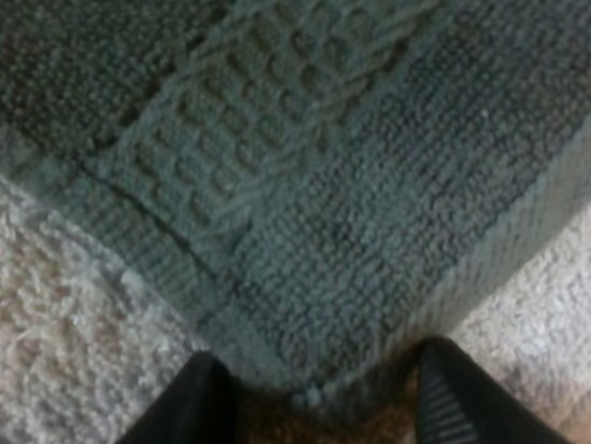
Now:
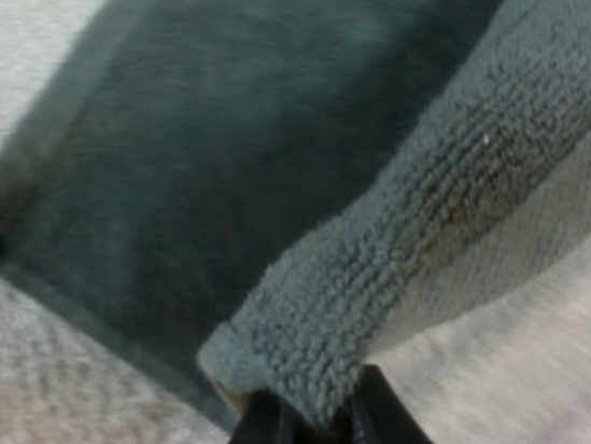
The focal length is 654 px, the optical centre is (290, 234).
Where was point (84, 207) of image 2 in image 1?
out of view
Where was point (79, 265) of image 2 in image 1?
out of view
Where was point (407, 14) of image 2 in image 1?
out of view
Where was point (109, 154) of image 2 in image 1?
out of view
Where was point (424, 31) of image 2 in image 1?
out of view
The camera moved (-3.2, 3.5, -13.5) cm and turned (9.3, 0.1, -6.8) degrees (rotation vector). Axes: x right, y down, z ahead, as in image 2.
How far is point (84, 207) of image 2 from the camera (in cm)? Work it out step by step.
Match in image 1: out of view, so can't triangulate
Estimated depth ≈ 22.8 cm
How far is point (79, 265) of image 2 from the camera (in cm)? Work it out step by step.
Match in image 1: out of view, so can't triangulate
Estimated depth ≈ 22.5 cm
